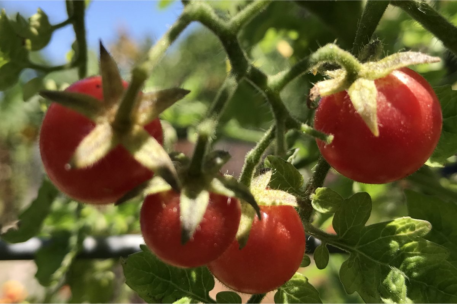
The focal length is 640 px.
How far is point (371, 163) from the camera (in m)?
0.129
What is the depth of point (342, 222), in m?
0.149
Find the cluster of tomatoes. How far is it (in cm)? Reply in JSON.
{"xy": [223, 212], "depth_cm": 12.5}
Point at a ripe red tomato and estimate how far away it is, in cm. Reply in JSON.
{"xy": [101, 171], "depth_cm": 12.0}
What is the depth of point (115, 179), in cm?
12.2
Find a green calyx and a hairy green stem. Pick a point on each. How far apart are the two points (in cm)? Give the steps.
Green calyx: at (122, 120), depth ≈ 11.9 cm
Hairy green stem: at (255, 157), depth ≈ 13.8 cm
Offset in the image plane ≈ 2.7 cm
Depth offset = 13.8 - 11.9 = 1.9 cm
Distance = √(offset in the image plane² + depth offset²) = √(2.7² + 1.9²) = 3.3 cm
